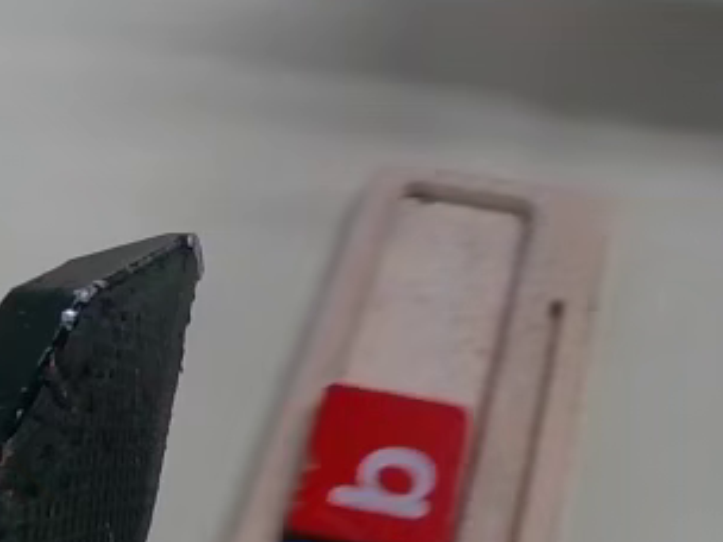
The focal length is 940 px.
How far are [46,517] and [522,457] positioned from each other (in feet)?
0.426

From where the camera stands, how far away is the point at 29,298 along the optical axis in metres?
0.079

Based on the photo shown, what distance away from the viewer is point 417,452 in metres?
0.183

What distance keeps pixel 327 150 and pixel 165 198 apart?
0.042m

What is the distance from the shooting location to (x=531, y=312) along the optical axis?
0.207 metres

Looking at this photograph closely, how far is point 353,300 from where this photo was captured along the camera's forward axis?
214 millimetres

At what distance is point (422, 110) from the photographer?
0.250 metres

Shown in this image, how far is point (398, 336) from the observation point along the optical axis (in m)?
0.207

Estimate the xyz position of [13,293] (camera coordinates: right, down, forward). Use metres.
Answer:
(-0.029, 0.002, 0.080)

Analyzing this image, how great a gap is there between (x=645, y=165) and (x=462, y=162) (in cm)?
4.6

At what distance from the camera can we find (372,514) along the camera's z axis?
0.176m

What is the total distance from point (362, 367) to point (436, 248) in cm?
3.5

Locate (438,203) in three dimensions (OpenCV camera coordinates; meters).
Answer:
(0.019, -0.017, 0.228)

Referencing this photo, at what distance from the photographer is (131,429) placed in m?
0.085

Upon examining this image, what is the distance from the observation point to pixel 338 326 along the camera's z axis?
0.689ft

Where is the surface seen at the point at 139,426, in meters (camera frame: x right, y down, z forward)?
(-0.020, 0.014, 0.087)

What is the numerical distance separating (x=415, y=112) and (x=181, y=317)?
15.6cm

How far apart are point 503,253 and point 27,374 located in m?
0.158
